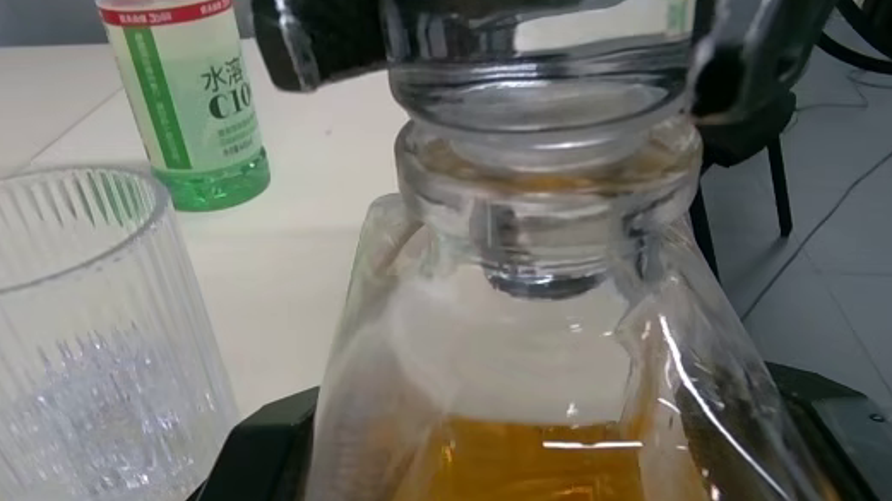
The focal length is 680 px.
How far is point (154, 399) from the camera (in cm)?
16.8
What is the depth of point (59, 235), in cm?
18.6
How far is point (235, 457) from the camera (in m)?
0.072
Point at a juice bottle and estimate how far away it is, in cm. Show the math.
Position in the image: (180, 58)
Edges: (121, 73), (240, 43)
Apparent span = √((240 - 121)² + (73 - 43)²) = 123 px
True span ≈ 5.9 cm
Depth = focal length × true span / apparent span = 680 × 5.9 / 123 = 32.6 cm
